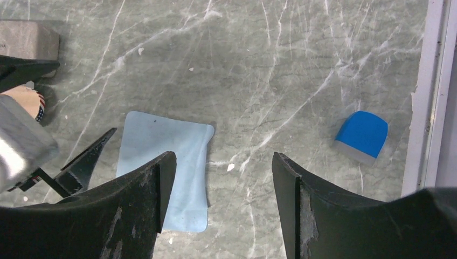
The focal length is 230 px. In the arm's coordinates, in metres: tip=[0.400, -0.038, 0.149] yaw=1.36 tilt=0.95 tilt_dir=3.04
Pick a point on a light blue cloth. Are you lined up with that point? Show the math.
Light blue cloth: at (156, 134)
Where the gripper would land if lowered vertically: (246, 151)
Error right in the image ≈ -0.117 m
Error up in the image ≈ 0.022 m
Image right, in the arm's axes = (cos(yaw), sin(yaw)) = (cos(1.36), sin(1.36)) = (0.209, 0.978)
Image up, in the arm's axes = (-sin(yaw), cos(yaw)) = (-0.978, 0.209)
Move = error right · image right + error up · image up = -0.117 · (0.209, 0.978) + 0.022 · (-0.978, 0.209) = (-0.046, -0.110) m
Goal = tip + move = (0.400, -0.038) + (-0.046, -0.110) = (0.354, -0.148) m
Distance to move = √((-0.046)² + (-0.110)²) = 0.119 m
Lined up (within 0.02 m)? 0.119 ≥ 0.02, so no
